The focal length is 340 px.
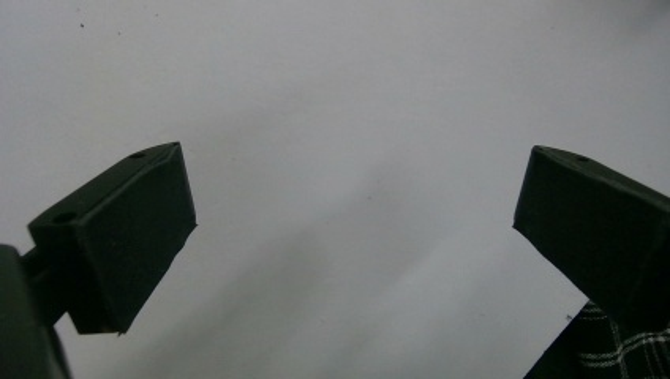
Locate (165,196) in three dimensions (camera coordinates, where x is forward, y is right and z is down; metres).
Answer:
(0.078, -0.039, 0.002)

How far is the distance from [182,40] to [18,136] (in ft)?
0.303

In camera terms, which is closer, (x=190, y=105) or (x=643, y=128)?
(x=190, y=105)

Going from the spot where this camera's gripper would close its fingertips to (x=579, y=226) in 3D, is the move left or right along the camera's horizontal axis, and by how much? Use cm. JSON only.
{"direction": "right", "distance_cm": 4.7}

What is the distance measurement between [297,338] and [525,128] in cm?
16.5

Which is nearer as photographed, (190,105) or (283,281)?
(283,281)

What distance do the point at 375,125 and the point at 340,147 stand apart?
0.079 feet

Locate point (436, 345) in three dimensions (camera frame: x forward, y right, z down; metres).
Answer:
(0.139, 0.041, 0.063)

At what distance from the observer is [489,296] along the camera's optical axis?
0.492ft

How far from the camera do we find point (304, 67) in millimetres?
195

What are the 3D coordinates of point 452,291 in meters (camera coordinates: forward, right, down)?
(0.149, 0.051, 0.044)

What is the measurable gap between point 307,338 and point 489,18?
0.232m

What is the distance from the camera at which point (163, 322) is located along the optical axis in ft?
0.431

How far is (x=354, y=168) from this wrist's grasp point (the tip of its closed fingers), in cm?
6.3

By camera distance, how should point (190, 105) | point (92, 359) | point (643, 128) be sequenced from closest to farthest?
point (92, 359), point (190, 105), point (643, 128)

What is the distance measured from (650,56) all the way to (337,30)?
0.218 m

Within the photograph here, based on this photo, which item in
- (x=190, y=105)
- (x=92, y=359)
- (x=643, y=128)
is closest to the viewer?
(x=92, y=359)

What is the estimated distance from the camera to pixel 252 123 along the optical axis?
17.4cm

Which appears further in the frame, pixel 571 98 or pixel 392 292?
pixel 571 98

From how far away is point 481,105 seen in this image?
19.7 cm

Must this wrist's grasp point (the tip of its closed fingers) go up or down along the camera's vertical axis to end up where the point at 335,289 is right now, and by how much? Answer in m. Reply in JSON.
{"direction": "down", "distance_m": 0.047}

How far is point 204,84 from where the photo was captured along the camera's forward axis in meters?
0.182

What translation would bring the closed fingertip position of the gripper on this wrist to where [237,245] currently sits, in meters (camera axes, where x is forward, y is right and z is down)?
(0.039, -0.046, 0.029)

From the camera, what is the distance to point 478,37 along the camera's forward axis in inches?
8.75

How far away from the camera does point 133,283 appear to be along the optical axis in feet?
0.226

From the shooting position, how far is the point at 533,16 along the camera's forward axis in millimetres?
239

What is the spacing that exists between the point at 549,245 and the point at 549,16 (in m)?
0.234
